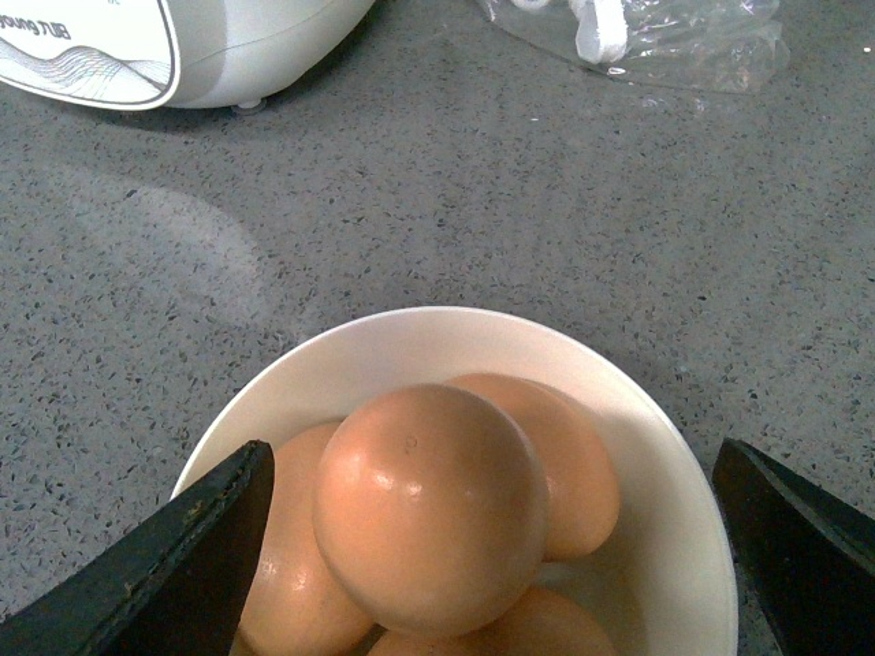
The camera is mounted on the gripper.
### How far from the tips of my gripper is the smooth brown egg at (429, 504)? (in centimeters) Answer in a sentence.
The gap between the jaw tips and the smooth brown egg at (429, 504) is about 2.0cm.

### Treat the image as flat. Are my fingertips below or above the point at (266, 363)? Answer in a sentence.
In the image, the fingertips are below the point at (266, 363).

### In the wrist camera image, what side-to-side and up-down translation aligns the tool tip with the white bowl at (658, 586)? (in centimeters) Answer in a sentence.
To center the white bowl on the tool axis, the gripper moves 4.0cm to the right and 3.6cm down.

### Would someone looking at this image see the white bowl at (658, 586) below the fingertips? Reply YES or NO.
YES.

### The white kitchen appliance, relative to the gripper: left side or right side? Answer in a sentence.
The side of the gripper that the white kitchen appliance is on is the left.

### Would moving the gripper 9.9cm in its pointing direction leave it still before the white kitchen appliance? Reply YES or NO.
YES

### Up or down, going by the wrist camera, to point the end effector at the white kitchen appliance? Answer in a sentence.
To line up on the white kitchen appliance, the camera view shows the gripper should go up.

